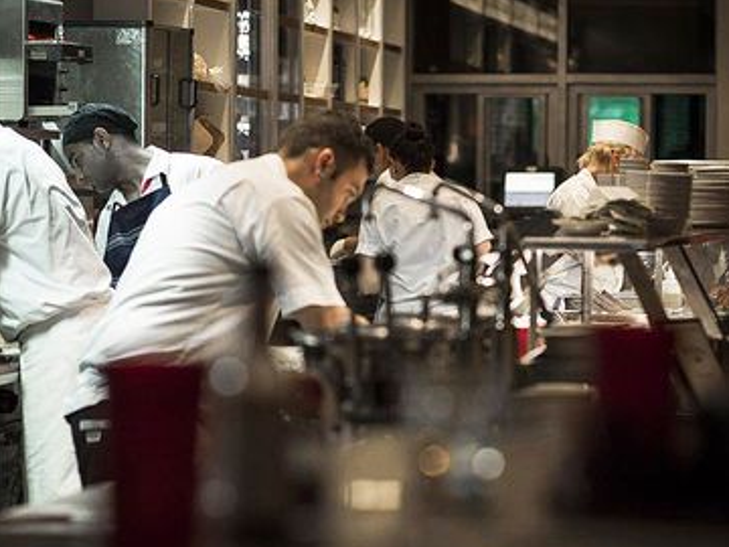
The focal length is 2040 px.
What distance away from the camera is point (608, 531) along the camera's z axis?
6.25 ft

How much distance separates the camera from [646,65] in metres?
14.9

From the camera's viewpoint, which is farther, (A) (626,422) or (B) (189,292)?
(B) (189,292)

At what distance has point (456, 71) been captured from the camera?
14939 millimetres

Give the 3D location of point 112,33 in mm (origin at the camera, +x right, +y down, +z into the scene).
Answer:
(-919, -875, 7420)

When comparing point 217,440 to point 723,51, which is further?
point 723,51

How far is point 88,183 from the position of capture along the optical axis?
672cm

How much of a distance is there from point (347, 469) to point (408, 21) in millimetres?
12713

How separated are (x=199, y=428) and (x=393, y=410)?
598 millimetres

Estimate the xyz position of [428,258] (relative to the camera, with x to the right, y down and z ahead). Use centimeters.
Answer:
(22, -5, 696)

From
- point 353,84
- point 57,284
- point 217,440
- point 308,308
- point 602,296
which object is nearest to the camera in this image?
point 217,440

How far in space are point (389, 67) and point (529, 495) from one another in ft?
39.5

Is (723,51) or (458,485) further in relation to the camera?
(723,51)

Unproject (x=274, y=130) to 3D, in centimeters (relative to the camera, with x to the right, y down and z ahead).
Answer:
(-45, -71, 1013)

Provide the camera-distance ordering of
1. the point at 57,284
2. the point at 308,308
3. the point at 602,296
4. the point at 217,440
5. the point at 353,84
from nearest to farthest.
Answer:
the point at 217,440 < the point at 308,308 < the point at 57,284 < the point at 602,296 < the point at 353,84

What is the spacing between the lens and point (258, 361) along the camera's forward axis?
12.1 ft

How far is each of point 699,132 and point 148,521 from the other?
43.5ft

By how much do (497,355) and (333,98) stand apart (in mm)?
8946

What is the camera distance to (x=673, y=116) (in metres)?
14.8

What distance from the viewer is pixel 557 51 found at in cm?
1487

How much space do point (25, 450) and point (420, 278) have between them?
2.16 meters

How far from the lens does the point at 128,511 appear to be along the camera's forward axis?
5.90ft

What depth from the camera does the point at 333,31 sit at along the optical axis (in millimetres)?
11979
